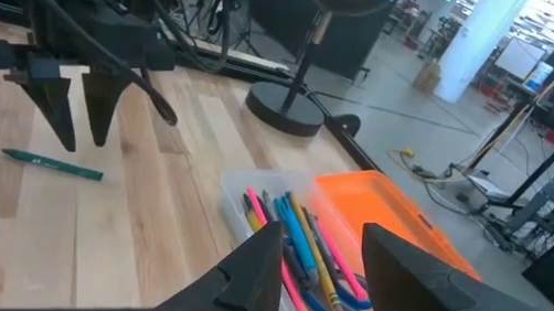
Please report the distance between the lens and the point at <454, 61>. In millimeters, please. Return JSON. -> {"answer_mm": 4921}
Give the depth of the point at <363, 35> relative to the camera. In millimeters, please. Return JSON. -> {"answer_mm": 4142}
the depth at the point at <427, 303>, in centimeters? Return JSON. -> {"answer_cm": 6.4}
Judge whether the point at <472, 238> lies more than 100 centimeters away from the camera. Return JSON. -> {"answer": true}
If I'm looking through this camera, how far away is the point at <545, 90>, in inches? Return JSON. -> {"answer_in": 104.2}
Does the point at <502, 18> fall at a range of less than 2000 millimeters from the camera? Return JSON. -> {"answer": false}
